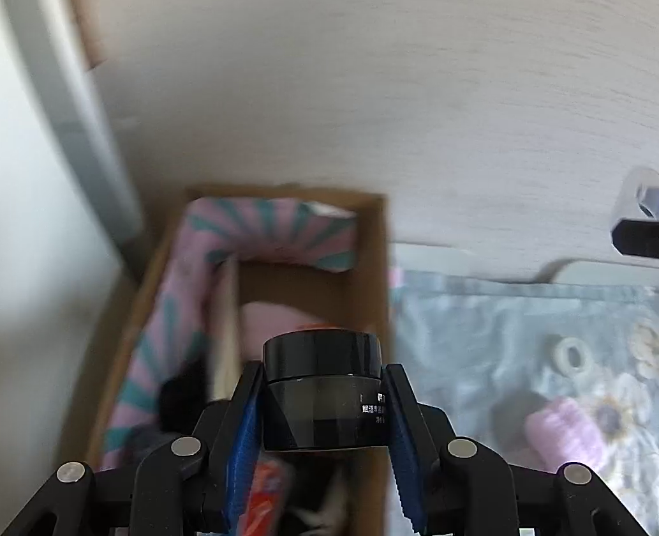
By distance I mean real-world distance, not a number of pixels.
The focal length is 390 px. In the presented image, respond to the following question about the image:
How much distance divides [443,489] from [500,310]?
36.6 cm

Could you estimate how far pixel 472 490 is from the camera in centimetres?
6.1

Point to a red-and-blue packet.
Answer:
[261,507]

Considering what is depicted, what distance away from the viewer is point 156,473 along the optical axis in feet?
0.212

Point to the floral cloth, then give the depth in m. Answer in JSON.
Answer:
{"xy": [485, 344], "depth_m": 0.392}

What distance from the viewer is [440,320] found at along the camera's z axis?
0.402m

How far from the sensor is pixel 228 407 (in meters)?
0.091

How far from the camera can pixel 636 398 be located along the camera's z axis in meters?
0.345

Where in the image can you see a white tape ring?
(571,357)

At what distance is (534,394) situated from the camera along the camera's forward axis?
361 millimetres

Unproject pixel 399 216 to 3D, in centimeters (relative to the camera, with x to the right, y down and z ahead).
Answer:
(6.1, -4.5, 33.7)

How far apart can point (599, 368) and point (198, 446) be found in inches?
18.39

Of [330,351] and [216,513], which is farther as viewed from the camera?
[330,351]

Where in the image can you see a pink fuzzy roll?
(564, 434)

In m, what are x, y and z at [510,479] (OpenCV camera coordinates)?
(0.035, 0.040, 0.062)

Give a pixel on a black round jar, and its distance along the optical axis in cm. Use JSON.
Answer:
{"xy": [323, 389], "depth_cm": 10.0}

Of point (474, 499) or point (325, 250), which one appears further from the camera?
point (325, 250)

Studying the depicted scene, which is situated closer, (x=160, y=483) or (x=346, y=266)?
(x=160, y=483)

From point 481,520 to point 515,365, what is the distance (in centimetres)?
37.7

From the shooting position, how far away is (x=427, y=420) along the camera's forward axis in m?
0.087

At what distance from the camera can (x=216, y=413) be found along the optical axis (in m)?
0.090
